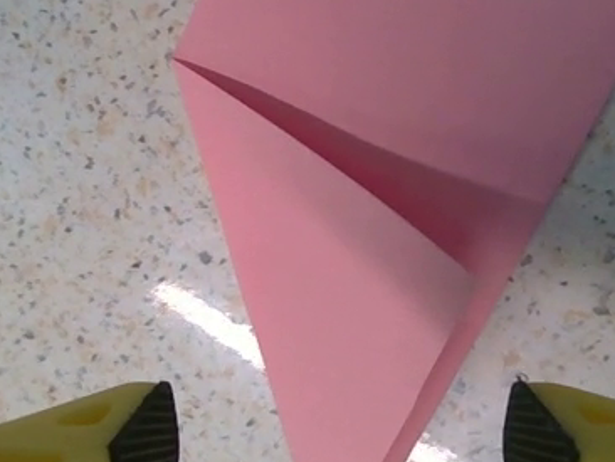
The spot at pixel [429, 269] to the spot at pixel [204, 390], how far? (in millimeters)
approx. 73mm
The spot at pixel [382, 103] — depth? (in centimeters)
approx. 15.2cm
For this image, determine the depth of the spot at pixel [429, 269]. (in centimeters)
approx. 15.3cm
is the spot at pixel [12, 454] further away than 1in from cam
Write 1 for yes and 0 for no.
1
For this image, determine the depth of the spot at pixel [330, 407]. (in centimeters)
approx. 16.8cm
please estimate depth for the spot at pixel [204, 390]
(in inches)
approx. 7.3in
